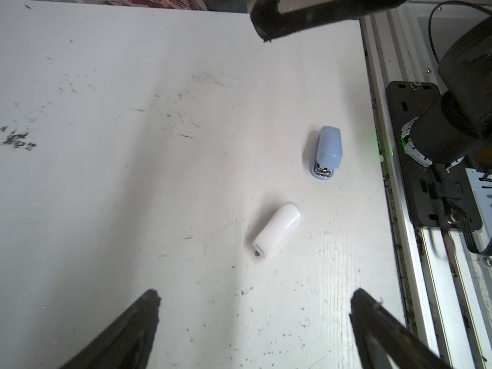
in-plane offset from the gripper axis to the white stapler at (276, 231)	right by 2.4 centimeters, down by 4.6 centimeters
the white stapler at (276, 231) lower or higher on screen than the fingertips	higher
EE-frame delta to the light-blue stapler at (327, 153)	right by 8.4 centimeters, up by 0.9 centimeters, forward by 15.5 centimeters
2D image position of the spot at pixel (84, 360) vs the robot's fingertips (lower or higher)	lower
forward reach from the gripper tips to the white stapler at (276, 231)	9.9 centimeters
